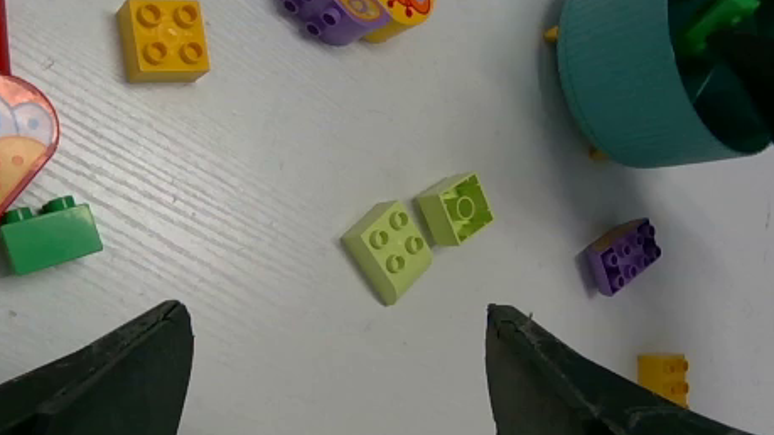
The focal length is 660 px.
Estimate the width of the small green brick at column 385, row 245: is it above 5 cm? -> No.
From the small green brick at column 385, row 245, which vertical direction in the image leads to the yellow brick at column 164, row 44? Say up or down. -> up
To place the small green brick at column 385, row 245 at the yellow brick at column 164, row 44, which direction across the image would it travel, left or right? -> left
